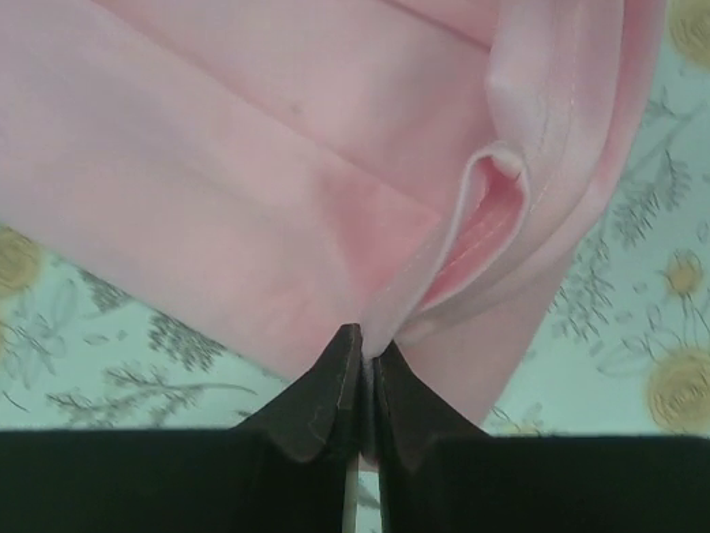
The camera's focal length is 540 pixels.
From the surface at (540, 430) to the surface at (15, 207) it is twenty-five centimetres.
The surface at (532, 325) has a depth from the camera of twenty-four centimetres.
The camera sees the surface at (540, 430) at a depth of twenty-four centimetres.
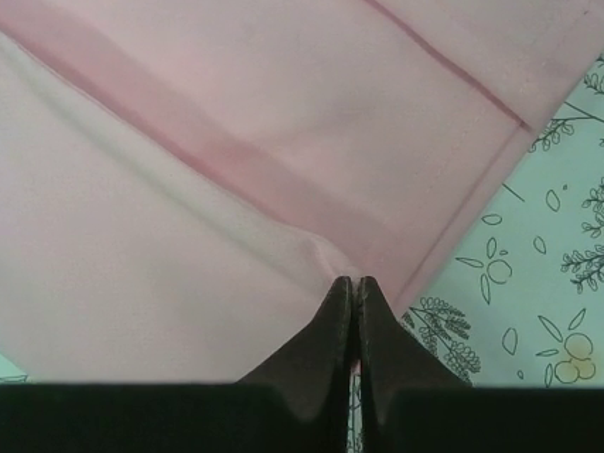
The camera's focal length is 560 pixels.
From the surface at (508, 397) to the surface at (178, 180) it is seventeen centimetres.
The surface at (382, 276) has a depth from the camera of nineteen centimetres.
The camera sees the surface at (146, 358) at a depth of twenty-one centimetres.
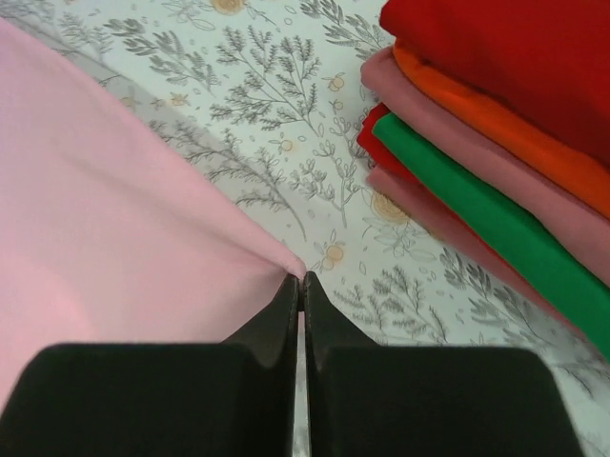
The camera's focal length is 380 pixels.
From the surface at (137, 42) to the surface at (407, 317) it is thirty-one centimetres.
The surface at (447, 163) has a depth from the camera of twenty-three centimetres.
The camera sees the surface at (85, 145) at a depth of twenty-four centimetres.
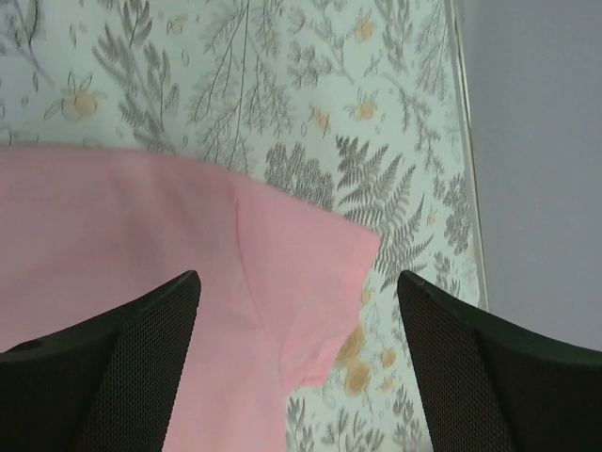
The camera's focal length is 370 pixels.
From the surface at (479, 93) to the surface at (411, 228) it is fifteen centimetres.
The surface at (411, 228) has a depth from the camera of thirty-three centimetres.
The camera sees the surface at (156, 88) at a depth of twenty-one centimetres.
